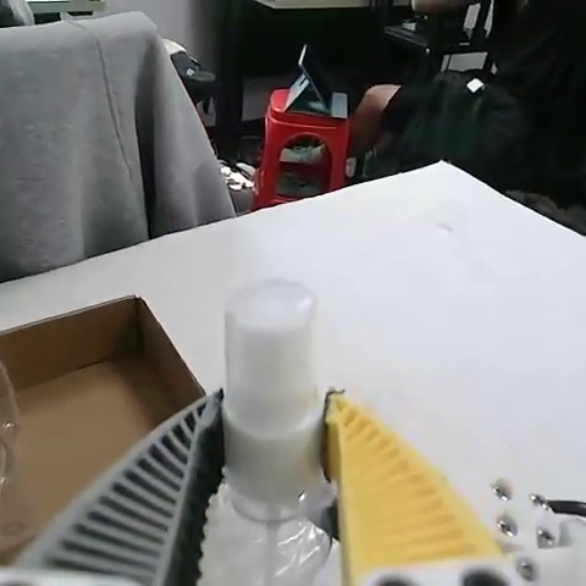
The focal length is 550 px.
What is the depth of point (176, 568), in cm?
8.1
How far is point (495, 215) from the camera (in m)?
0.641
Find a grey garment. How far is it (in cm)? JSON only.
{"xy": [53, 133], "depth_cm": 45.6}
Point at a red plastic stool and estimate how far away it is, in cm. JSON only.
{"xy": [302, 154], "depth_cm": 178.1}
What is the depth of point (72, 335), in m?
0.390
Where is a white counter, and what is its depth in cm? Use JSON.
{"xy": [480, 281], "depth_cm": 53.7}
